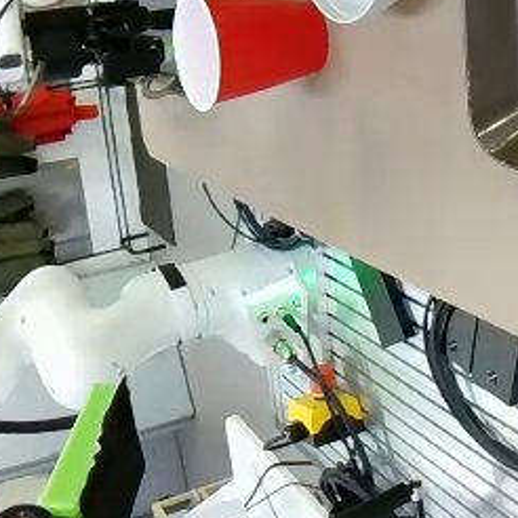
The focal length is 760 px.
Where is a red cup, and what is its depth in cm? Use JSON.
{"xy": [241, 47], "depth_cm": 57.0}
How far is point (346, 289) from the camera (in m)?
0.98
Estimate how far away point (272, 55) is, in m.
0.59
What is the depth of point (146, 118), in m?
1.15
